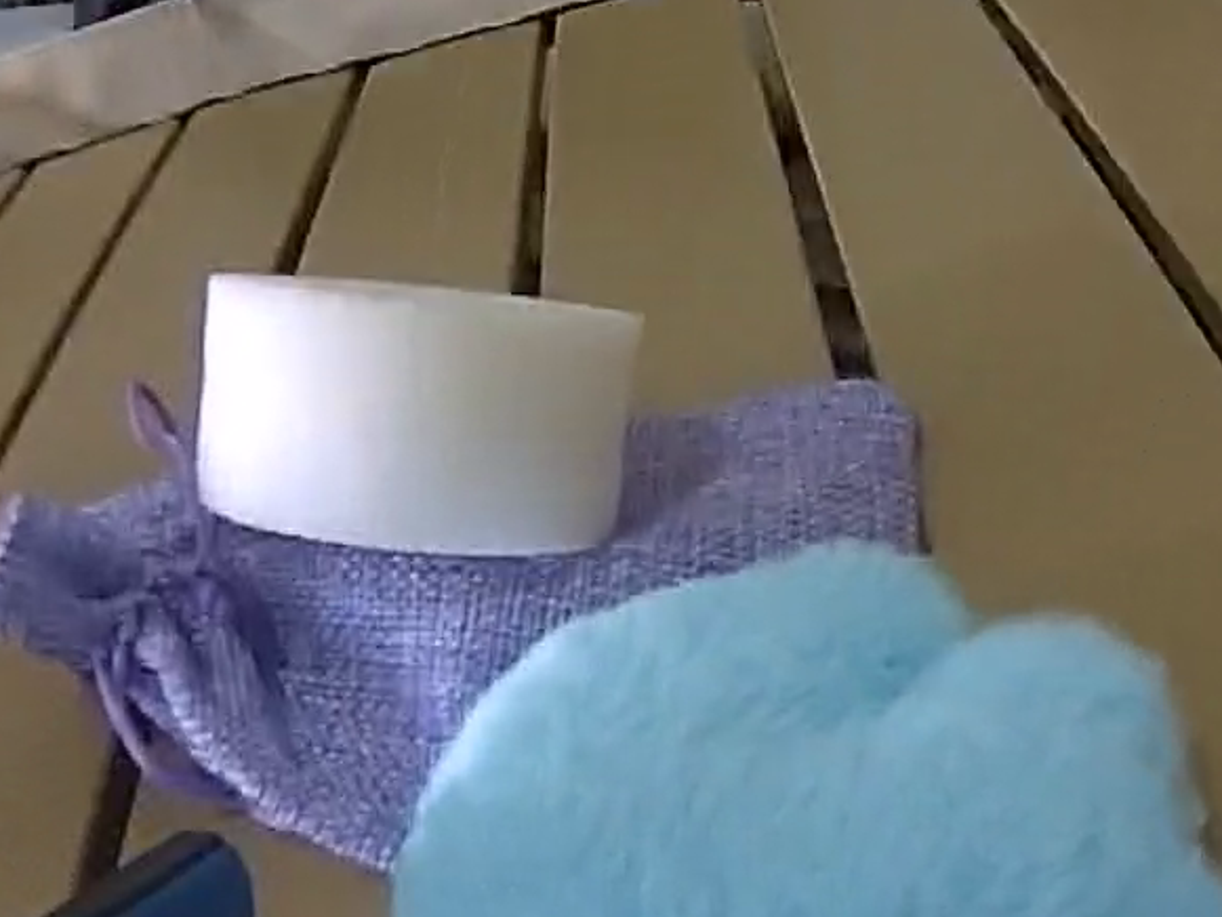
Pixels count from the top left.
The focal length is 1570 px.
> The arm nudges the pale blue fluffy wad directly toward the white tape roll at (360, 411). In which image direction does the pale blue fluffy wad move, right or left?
Left
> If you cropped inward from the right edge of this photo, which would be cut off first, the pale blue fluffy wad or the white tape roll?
The pale blue fluffy wad
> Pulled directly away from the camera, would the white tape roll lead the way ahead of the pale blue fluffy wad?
Yes
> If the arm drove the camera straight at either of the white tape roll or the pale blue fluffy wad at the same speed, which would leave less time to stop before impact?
The pale blue fluffy wad
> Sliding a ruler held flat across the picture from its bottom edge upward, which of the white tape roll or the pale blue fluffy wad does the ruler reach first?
The pale blue fluffy wad
